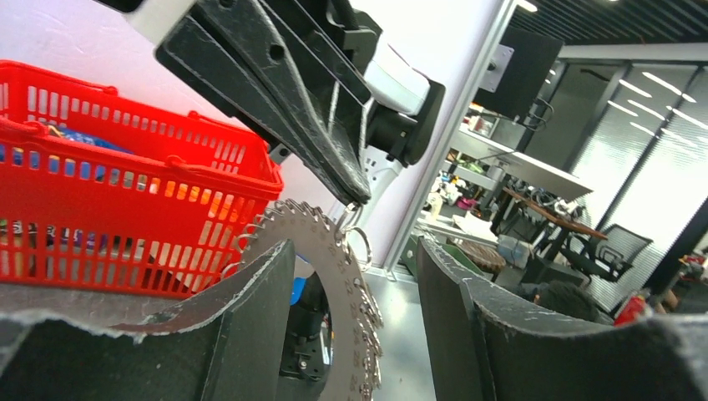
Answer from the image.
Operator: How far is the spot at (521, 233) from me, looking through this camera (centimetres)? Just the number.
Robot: 399.8
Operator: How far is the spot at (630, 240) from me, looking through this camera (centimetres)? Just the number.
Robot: 347.6
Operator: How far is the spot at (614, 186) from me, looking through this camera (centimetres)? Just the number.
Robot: 401.1
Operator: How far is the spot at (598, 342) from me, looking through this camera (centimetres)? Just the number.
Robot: 4.2
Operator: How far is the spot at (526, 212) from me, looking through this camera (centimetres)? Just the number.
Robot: 396.7
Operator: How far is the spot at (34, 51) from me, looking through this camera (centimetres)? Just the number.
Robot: 65.1
